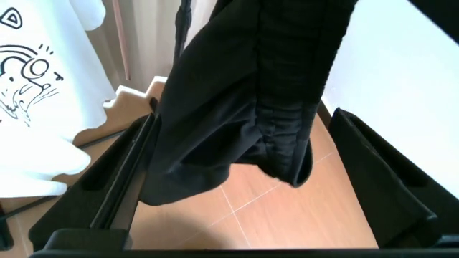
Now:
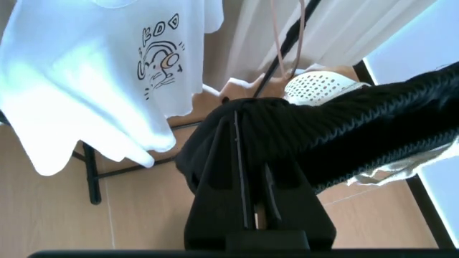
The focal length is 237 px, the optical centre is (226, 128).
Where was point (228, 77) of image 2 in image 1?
[151, 76]
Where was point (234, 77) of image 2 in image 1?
[158, 75]
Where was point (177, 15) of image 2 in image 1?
[14, 10]
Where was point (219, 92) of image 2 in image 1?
[144, 94]
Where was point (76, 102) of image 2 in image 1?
out of view
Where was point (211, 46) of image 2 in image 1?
[117, 44]
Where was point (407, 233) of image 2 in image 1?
[347, 199]
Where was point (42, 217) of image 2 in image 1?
out of view
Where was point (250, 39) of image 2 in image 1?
[161, 32]
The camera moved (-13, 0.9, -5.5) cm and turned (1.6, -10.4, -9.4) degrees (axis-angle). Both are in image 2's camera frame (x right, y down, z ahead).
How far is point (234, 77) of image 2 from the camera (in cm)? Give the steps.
Same point in image 1: (158, 75)
Lens distortion: small
With the camera's turn undone = (158, 75) rotated by (-1.6, 10.4, 9.4) degrees = (211, 77)
Disparity in x = 211 - 234 = -23 px
Pixels from centre = 211 - 226 = -15 px
Depth = (focal length * move right - pixels from centre * move ahead) / disparity = (237 * (-13) - (-15) * (-5.5)) / (-23) = (-3081 - 82.5) / (-23) = -3163.5 / (-23) = 137.5 cm
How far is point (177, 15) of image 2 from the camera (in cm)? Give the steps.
Same point in image 1: (14, 10)
Lens distortion: small
With the camera's turn undone = (14, 10) rotated by (-1.6, 10.4, 9.4) degrees = (101, 6)
Disparity in x = 101 - 177 = -76 px
Pixels from centre = 101 - 226 = -125 px
Depth = (focal length * move right - pixels from centre * move ahead) / disparity = (237 * (-13) - (-125) * (-5.5)) / (-76) = (-3081 - 687.5) / (-76) = -3768.5 / (-76) = 49.6 cm
